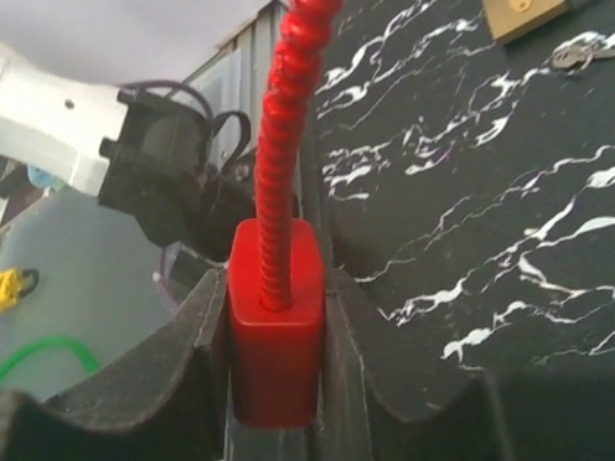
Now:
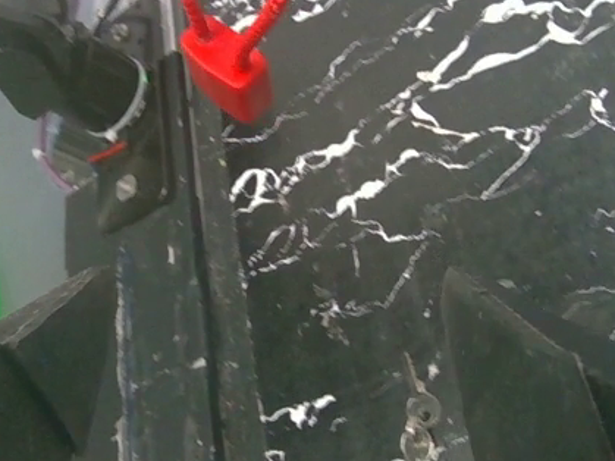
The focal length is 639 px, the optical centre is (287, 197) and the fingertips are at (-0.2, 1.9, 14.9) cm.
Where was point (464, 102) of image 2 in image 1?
[571, 259]
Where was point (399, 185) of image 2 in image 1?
[507, 335]
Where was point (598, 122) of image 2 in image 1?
out of view
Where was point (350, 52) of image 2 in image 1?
[459, 206]
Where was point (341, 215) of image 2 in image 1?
[448, 359]
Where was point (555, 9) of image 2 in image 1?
out of view
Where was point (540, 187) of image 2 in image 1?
out of view
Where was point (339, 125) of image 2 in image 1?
[448, 273]
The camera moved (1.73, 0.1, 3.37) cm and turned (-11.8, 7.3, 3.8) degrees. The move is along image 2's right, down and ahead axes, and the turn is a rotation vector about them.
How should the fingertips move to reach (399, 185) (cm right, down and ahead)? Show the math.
Same point in image 1: (507, 335)
Lens distortion: small
Corrected for the turn = (507, 335) rotated by (11.8, -7.3, -3.8) degrees = (420, 187)
Disparity in x = 420 - 399 = 21 px
Pixels from centre = 420 - 287 = 133 px
Depth = (focal length · move right - pixels from centre · move ahead) / disparity = (639 · 1.73 - 133 · 3.37) / 21 = (1105.47 - 448.21) / 21 = 657.26 / 21 = 31.3 cm
Right of the camera = (x - centre x) · depth / focal length = (399 - 287) · 31.3 / 639 = 5.5 cm
Down from the camera = (y - centre y) · depth / focal length = (185 - 197) · 31.3 / 639 = -0.6 cm
Offset = (right, down, depth) - fingertips = (5.5, -0.6, 31.3) - (-0.2, 1.9, 14.9) = (5.7, -2.5, 16.4) cm
Would closing now pinch that exact spot? no
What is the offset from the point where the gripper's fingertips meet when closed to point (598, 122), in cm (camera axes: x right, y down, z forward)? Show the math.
Same point in image 1: out of view, so can't triangulate
Estimated depth ≈ 27.1 cm
Right of the camera = (x - centre x) · depth / focal length = (598 - 287) · 27.1 / 639 = 13.2 cm
Down from the camera = (y - centre y) · depth / focal length = (122 - 197) · 27.1 / 639 = -3.2 cm
Offset = (right, down, depth) - fingertips = (13.2, -3.2, 27.1) - (-0.2, 1.9, 14.9) = (13.4, -5.1, 12.2) cm
Would closing now pinch that exact spot? no
